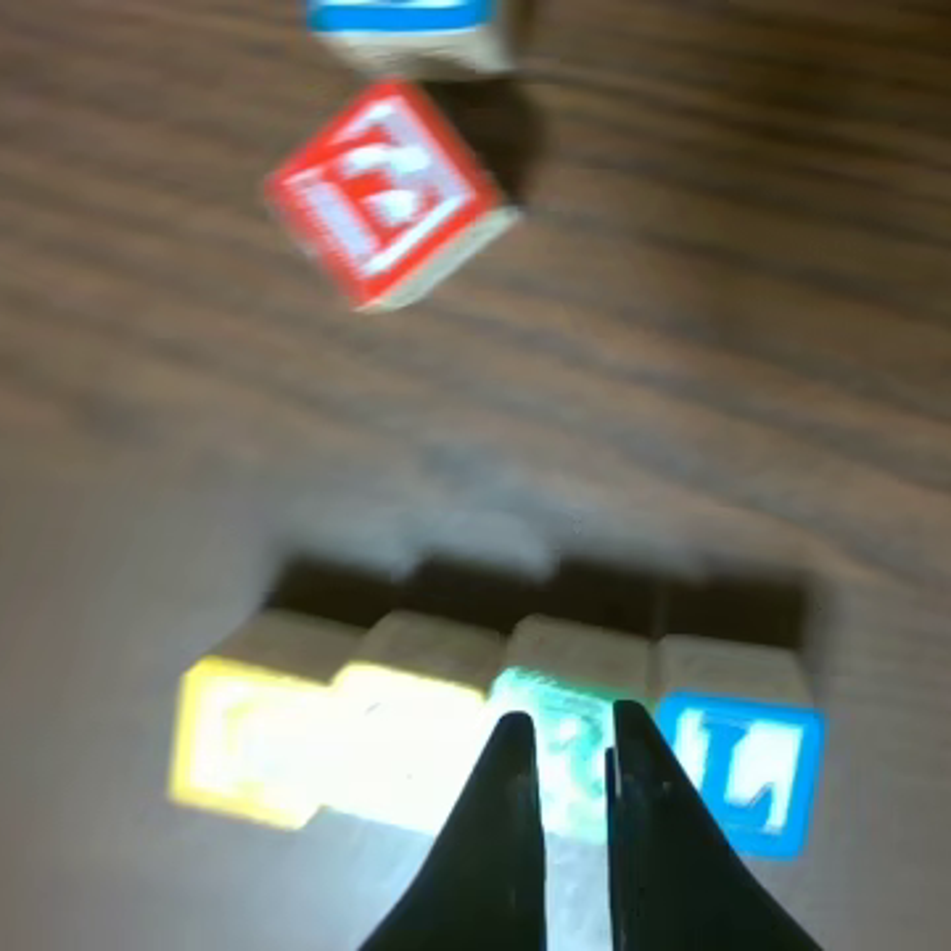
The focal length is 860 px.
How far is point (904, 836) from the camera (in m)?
0.189
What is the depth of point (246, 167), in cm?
18.1
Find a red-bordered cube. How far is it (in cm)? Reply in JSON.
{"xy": [392, 207], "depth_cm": 15.0}
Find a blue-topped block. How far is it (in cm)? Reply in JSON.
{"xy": [746, 740], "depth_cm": 15.7}
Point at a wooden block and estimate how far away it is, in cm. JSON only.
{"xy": [257, 704], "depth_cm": 16.8}
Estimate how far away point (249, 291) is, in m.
0.186
